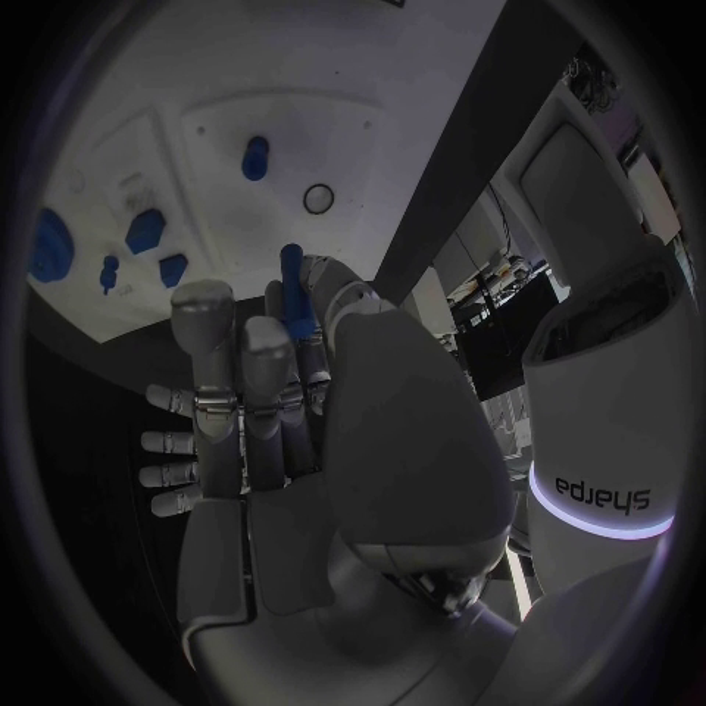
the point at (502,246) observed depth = 68.8 cm
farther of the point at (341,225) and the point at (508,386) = the point at (508,386)
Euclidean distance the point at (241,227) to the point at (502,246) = 101.0 cm
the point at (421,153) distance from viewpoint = 11.4 cm
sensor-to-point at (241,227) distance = 12.1 cm
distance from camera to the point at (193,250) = 11.8 cm
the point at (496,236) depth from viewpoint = 70.5 cm
